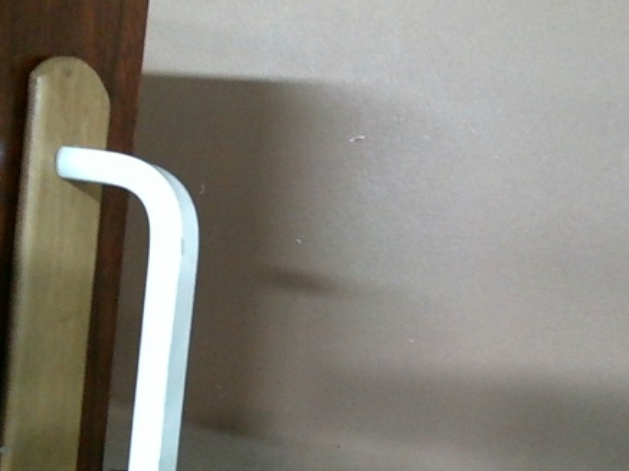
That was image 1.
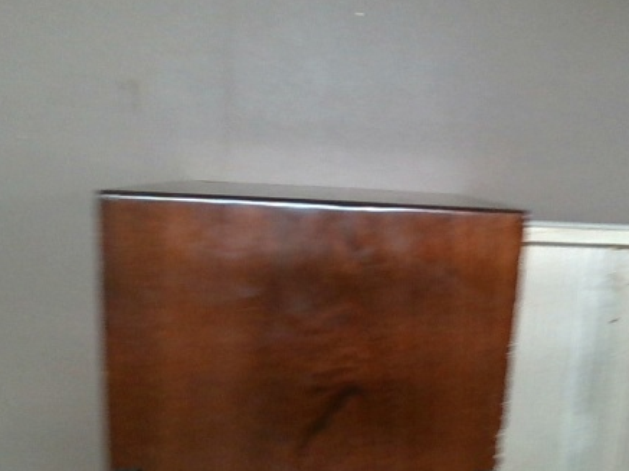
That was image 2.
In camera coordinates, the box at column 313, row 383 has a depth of 13.6 inches.
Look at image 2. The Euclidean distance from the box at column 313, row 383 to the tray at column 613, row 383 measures 10.4 inches.
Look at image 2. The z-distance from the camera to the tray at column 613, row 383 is 17.1 inches.
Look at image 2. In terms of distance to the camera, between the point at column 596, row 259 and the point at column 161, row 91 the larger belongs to the point at column 161, row 91.
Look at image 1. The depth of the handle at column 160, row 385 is 5.1 inches.
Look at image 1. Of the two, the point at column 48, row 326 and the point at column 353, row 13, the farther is the point at column 353, row 13.
